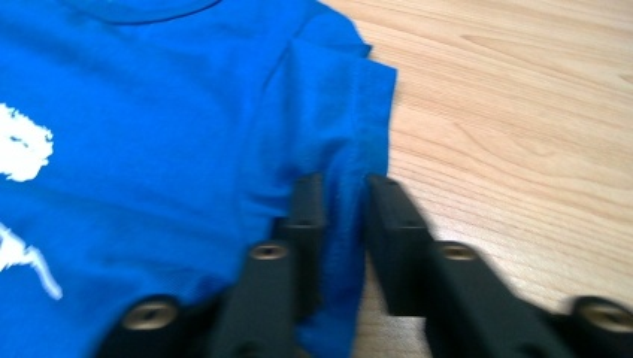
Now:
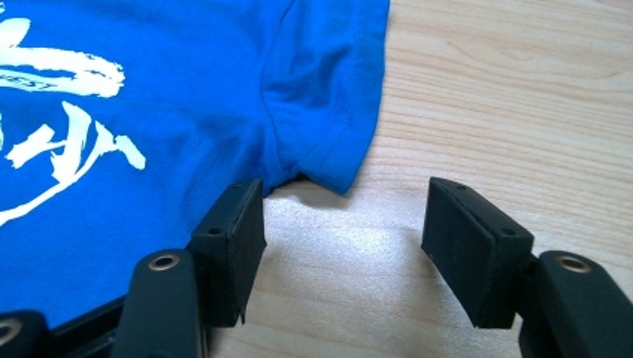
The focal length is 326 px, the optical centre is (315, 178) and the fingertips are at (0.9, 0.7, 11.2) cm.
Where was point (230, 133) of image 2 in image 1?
[184, 260]
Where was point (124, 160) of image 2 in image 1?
[37, 280]
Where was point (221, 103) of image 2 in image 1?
[177, 205]
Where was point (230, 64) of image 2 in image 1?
[194, 146]
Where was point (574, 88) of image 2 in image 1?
[603, 202]
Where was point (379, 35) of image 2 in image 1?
[383, 119]
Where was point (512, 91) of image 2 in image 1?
[531, 202]
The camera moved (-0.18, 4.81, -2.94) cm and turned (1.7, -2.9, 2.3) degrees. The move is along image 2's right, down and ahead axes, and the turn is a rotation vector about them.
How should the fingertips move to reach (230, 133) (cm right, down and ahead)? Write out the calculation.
In image 1: (184, 260)
Lens distortion: small
Corrected for the turn = (184, 260) rotated by (-1.7, 2.9, -2.3) degrees = (205, 274)
Shift in y = 274 - 133 = 141 px
Pixels from centre = 274 - 178 = 96 px
Depth = (focal length × move down - pixels from centre × move ahead) / shift = (326 × 4.81 - 96 × (-2.94)) / 141 = (1568.06 - (-282.24)) / 141 = 1850.3 / 141 = 13.1 cm
Right of the camera = (x - centre x) × depth / focal length = (230 - 315) × 13.1 / 326 = -3.4 cm
Down from the camera = (y - centre y) × depth / focal length = (133 - 178) × 13.1 / 326 = -1.8 cm
From the fingertips = (right, down, depth) - fingertips = (-3.4, -1.8, 13.1) - (0.9, 0.7, 11.2) = (-4.3, -2.5, 1.9) cm
Between the fingers? no
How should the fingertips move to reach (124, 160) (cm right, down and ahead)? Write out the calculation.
In image 1: (37, 280)
Lens distortion: small
Corrected for the turn = (37, 280) rotated by (-1.7, 2.9, -2.3) degrees = (66, 297)
Shift in y = 297 - 160 = 137 px
Pixels from centre = 297 - 178 = 119 px
Depth = (focal length × move down - pixels from centre × move ahead) / shift = (326 × 4.81 - 119 × (-2.94)) / 137 = (1568.06 - (-349.86)) / 137 = 1917.92 / 137 = 14.0 cm
Right of the camera = (x - centre x) × depth / focal length = (124 - 315) × 14.0 / 326 = -8.2 cm
Down from the camera = (y - centre y) × depth / focal length = (160 - 178) × 14.0 / 326 = -0.8 cm
From the fingertips = (right, down, depth) - fingertips = (-8.2, -0.8, 14.0) - (0.9, 0.7, 11.2) = (-9.1, -1.5, 2.8) cm
Between the fingers? no
